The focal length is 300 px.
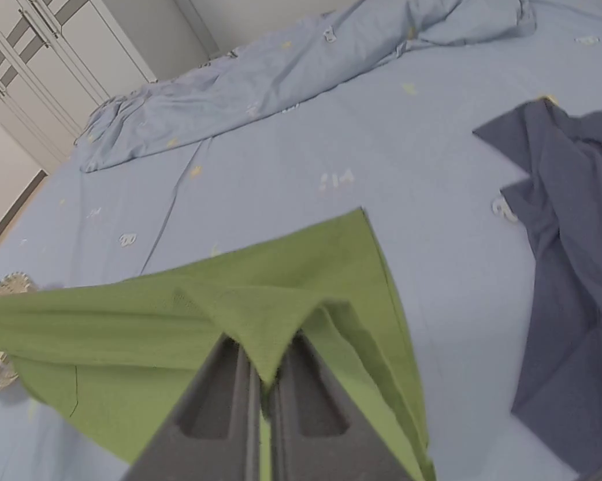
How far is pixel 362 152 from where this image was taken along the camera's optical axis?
0.428m

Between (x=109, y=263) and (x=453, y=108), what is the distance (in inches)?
25.60

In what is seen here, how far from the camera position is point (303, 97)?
564mm

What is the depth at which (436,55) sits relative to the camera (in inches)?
19.28

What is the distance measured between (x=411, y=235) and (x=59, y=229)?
84.7cm

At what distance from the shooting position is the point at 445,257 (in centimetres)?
30.3

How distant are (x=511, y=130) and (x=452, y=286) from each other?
225mm

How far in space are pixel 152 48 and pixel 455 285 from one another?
1415 mm

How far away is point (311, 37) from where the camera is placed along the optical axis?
58.4 centimetres

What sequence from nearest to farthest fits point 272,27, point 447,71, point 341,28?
point 447,71
point 341,28
point 272,27

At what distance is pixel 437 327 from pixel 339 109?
40.0cm

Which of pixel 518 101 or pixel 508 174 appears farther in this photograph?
pixel 518 101

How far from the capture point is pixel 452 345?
0.846 ft

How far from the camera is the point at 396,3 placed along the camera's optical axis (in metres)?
0.497

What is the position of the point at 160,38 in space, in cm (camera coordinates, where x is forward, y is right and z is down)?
(108.2, -64.9, -92.1)

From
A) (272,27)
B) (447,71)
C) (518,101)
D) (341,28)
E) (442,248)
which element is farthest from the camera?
(272,27)

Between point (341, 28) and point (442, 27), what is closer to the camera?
point (442, 27)

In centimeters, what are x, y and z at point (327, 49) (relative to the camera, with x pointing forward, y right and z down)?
(54.1, 6.5, -38.9)

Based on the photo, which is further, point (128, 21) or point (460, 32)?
point (128, 21)

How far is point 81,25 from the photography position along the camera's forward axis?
844 mm

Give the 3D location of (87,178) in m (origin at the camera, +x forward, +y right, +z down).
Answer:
(0.803, -0.687, -0.172)

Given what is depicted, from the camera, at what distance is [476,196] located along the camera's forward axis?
0.322 metres

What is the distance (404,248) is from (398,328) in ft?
0.291
